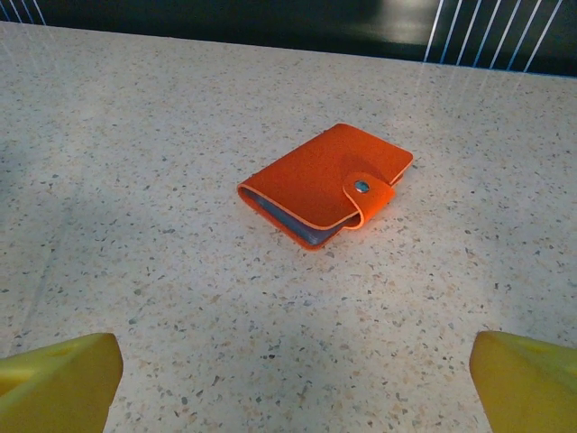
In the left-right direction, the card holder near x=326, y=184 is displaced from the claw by 2.1 cm to the right.
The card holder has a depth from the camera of 22.5 cm.
